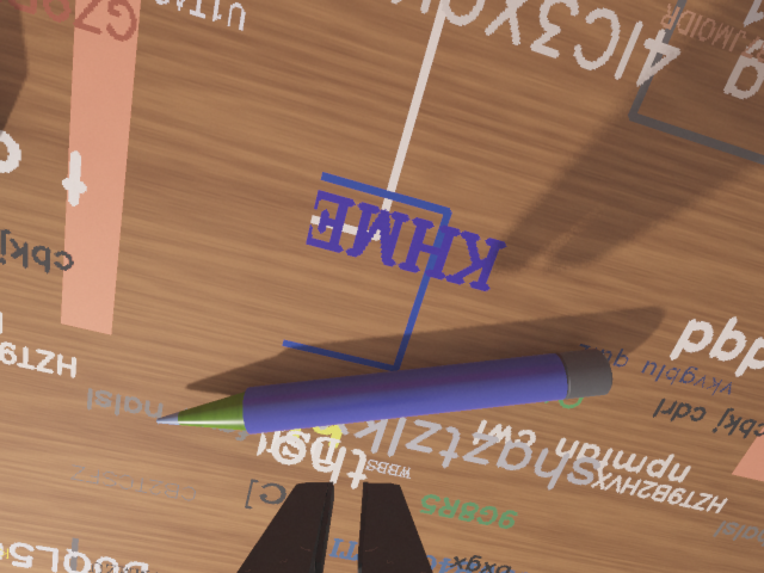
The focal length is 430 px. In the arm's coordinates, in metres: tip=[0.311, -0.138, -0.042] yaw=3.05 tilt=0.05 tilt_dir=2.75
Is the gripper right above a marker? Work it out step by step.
Marker: at (405, 393)
Spot straight below the gripper: (352, 422)
Error right in the picture ≈ 0.017 m
Error up in the picture ≈ 0.011 m
Picture right, in the arm's axes = (cos(yaw), sin(yaw)) = (cos(3.05), sin(3.05)) = (-0.996, 0.091)
Picture up, in the arm's axes = (-sin(yaw), cos(yaw)) = (-0.091, -0.996)
Move = error right × picture right + error up × picture up = 0.017 × (-0.996, 0.091) + 0.011 × (-0.091, -0.996) = (-0.018, -0.009) m
New position = tip + move = (0.311, -0.138) + (-0.018, -0.009) = (0.293, -0.147) m
Length of the move = √((-0.018)² + (-0.009)²) = 0.02012 m
Lined up (within 0.02 m)? 0.02012 ≥ 0.02, so no
